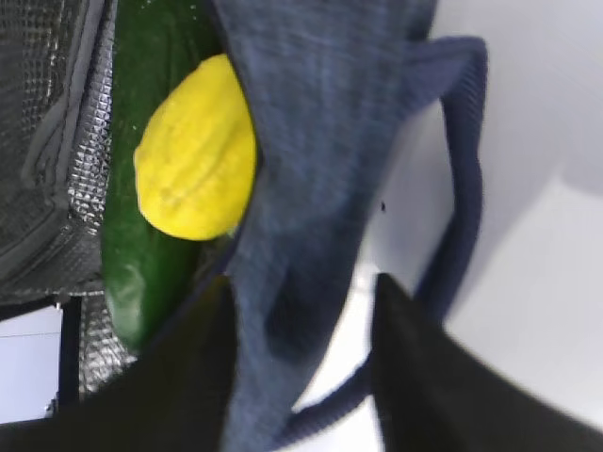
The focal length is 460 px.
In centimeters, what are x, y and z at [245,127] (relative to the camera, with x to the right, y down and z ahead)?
(-1.7, -2.3, 13.3)

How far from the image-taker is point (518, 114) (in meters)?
0.17

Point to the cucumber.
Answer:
(150, 234)

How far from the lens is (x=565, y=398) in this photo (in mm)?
155

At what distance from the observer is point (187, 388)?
0.244ft

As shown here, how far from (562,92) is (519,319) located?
82 millimetres

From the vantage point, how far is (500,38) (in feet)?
0.60

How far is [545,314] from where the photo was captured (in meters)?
0.16

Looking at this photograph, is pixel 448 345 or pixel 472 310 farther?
pixel 472 310

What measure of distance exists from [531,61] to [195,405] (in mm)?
165

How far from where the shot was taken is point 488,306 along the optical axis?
7.03 inches

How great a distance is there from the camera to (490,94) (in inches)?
7.27

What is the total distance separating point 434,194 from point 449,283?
38mm

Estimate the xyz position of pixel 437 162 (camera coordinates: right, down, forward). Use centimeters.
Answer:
(5.8, -2.0, 19.9)

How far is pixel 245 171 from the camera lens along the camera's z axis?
0.14 m

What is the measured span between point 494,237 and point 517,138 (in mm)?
38

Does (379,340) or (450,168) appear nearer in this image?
(379,340)

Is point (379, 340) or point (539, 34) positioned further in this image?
point (539, 34)
